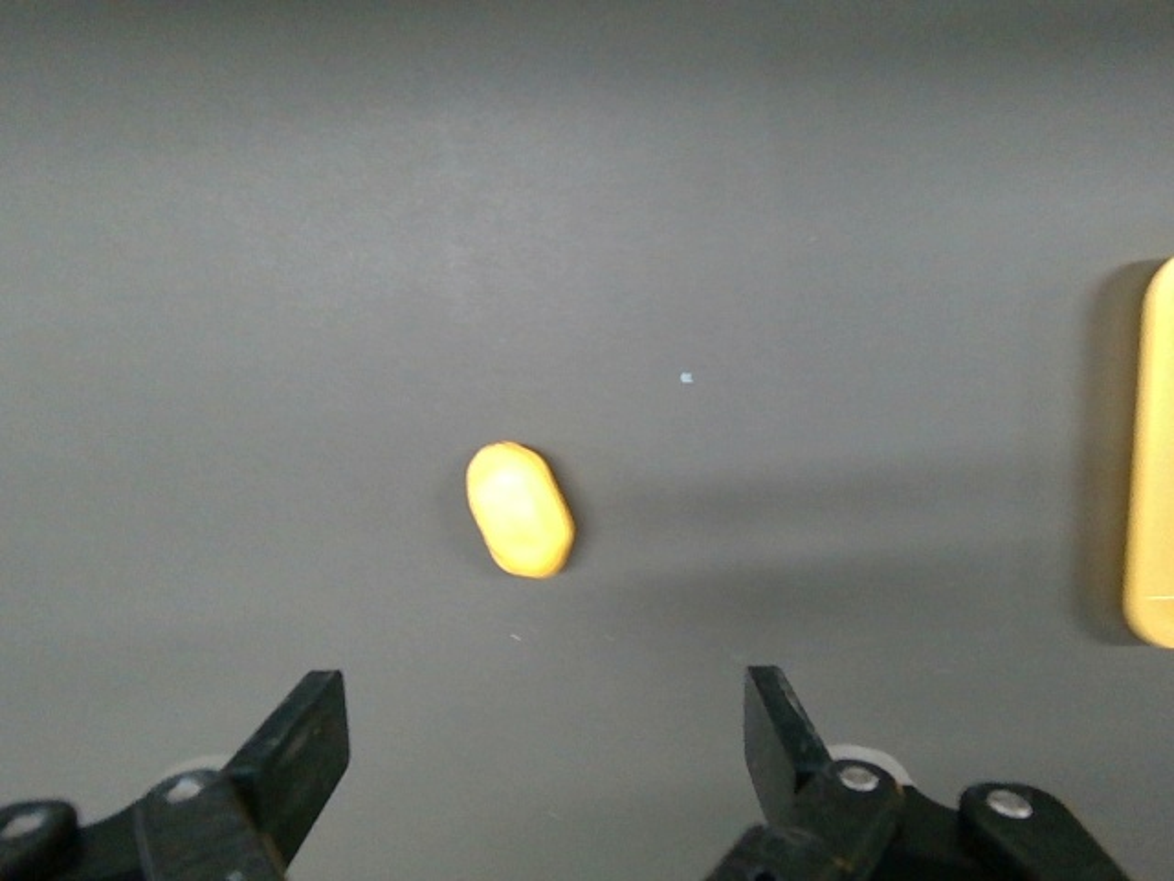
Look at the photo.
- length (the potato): 95 millimetres.
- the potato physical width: 57 millimetres.
